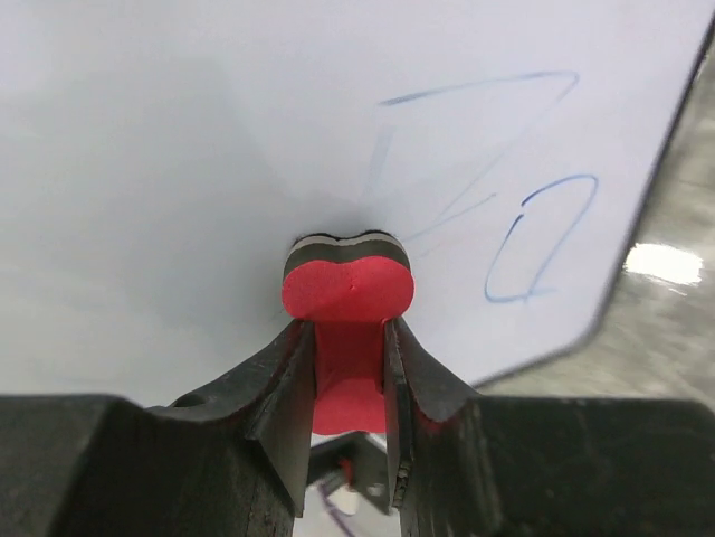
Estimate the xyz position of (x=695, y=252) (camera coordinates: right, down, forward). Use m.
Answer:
(0.159, -0.007, 0.209)

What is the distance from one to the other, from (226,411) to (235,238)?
0.081 meters

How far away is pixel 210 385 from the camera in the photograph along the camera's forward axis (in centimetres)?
8.6

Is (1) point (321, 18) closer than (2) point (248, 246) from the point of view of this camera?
Yes

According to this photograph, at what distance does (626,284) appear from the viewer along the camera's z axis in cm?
23.5

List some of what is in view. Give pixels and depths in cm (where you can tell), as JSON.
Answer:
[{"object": "whiteboard", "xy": [223, 134], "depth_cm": 12.1}, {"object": "blue scribbles", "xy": [536, 241]}]

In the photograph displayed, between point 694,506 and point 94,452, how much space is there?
43 millimetres

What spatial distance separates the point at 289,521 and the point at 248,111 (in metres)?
0.101

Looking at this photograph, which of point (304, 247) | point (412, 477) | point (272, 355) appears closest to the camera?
point (412, 477)

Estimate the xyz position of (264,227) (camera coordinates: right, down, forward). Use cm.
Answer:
(-3.3, -1.2, 14.0)

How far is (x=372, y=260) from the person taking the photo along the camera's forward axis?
122mm

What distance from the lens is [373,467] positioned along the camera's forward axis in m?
0.440

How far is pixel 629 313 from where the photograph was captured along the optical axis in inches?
9.37

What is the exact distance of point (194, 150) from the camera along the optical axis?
0.398 feet

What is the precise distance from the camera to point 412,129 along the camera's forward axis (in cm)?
12.4

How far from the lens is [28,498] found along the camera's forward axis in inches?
1.18

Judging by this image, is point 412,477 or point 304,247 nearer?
point 412,477

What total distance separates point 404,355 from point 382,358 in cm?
3.2
